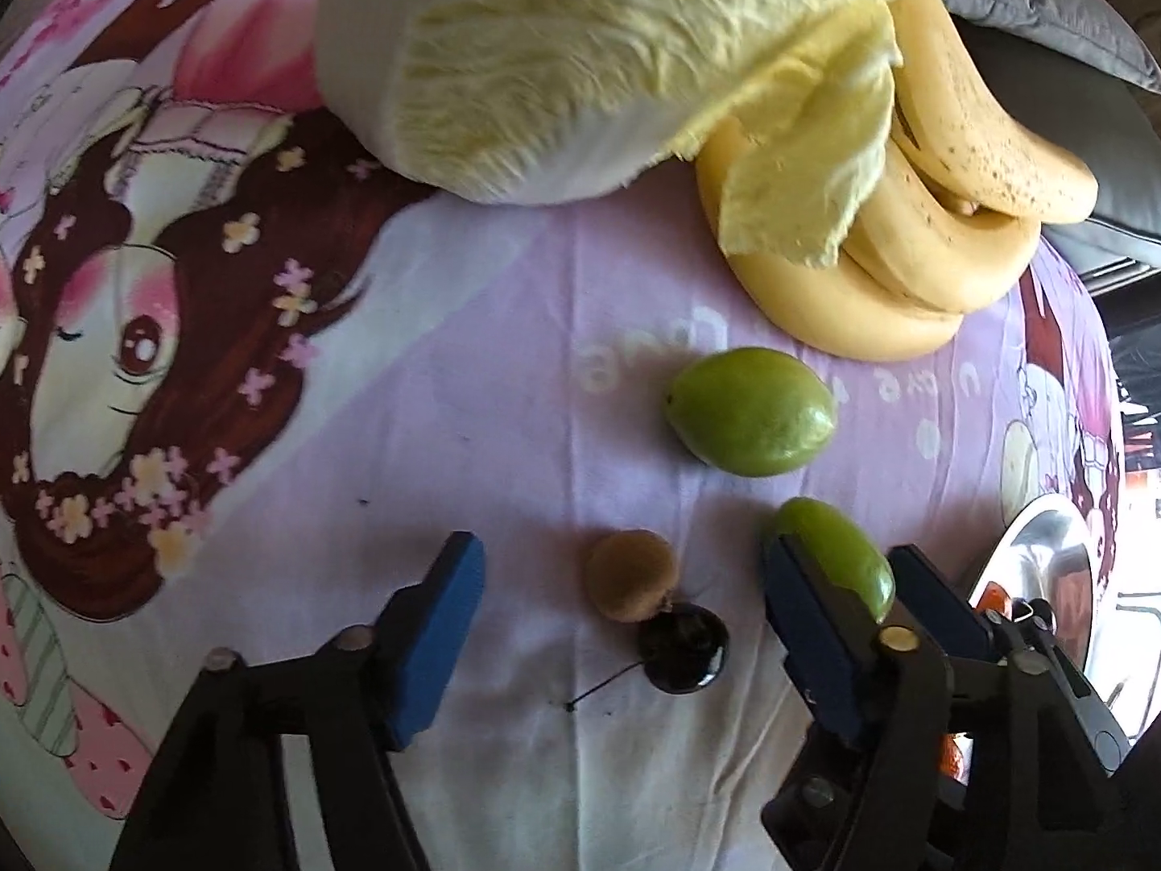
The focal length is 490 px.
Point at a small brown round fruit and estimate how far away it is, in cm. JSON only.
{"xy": [630, 573], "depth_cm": 12.1}
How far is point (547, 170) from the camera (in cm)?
10.2
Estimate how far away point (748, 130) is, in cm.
8.1
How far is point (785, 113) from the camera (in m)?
0.074
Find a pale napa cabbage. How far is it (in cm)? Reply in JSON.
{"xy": [527, 31], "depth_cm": 5.8}
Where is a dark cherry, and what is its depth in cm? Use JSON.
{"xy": [679, 642], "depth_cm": 12.6}
